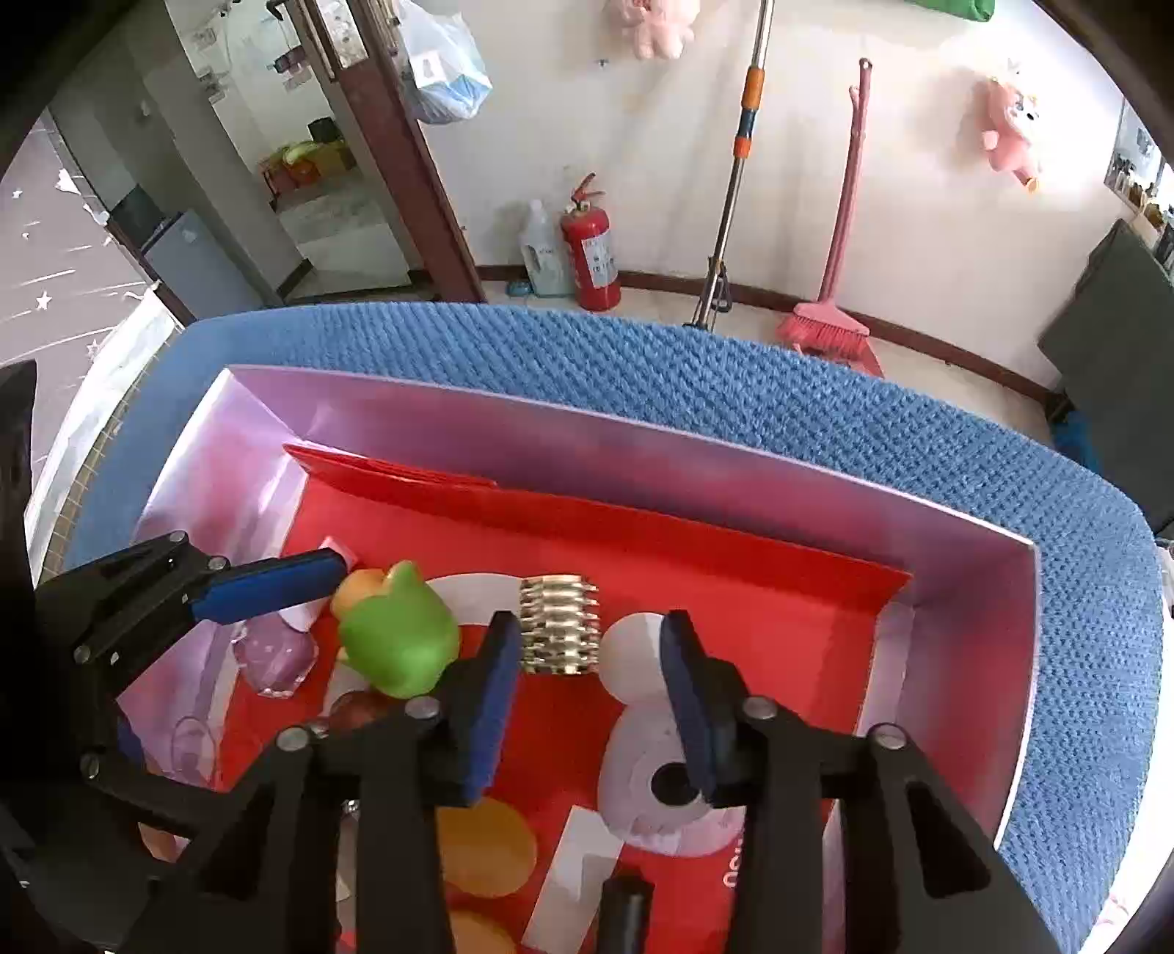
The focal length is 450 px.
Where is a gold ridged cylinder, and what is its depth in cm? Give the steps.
Position in the image: (558, 623)
Opposite edges: (553, 573), (562, 675)
Span in the image = √((562 - 553)² + (675 - 573)²) = 102 px
Actual span ≈ 3.2 cm
Depth = focal length · actual span / span in the image = 450 · 3.2 / 102 = 14.1 cm
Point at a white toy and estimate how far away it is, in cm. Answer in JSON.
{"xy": [646, 733], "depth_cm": 11.2}
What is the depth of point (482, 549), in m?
0.168
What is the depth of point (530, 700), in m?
0.145
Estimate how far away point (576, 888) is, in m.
0.114
